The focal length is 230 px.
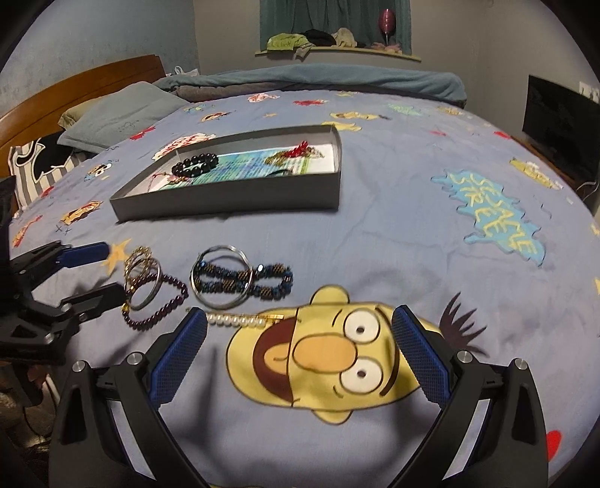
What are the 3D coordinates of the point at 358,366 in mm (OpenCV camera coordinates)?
(35, 68, 114)

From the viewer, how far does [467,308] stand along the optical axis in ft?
0.398

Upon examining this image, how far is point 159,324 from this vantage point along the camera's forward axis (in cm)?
14.7

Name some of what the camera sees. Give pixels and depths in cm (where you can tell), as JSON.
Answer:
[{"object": "blue cartoon sheet", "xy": [412, 225], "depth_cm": 18.6}, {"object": "dark purple bead bracelet", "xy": [158, 304]}, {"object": "grey tray", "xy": [233, 201], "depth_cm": 21.1}, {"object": "folded blanket", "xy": [319, 81], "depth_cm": 96.2}, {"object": "pearl clip", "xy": [239, 319], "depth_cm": 14.2}, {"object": "wooden headboard", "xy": [75, 86]}]

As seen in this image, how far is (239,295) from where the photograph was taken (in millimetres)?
152

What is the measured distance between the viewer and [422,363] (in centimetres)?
7.3

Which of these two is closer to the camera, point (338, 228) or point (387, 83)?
point (338, 228)

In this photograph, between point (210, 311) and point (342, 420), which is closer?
point (342, 420)

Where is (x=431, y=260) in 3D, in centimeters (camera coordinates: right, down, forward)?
(9.8, 1.0, 14.8)

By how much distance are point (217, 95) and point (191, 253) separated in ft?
4.079

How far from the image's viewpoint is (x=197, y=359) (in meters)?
0.128

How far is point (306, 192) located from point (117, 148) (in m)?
0.795

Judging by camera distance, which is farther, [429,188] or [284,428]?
[429,188]

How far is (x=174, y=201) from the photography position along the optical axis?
0.714 ft

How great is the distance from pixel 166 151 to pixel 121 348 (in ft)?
1.599

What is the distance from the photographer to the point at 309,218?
0.200m

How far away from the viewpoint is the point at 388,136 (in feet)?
1.227

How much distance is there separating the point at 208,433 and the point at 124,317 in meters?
0.125
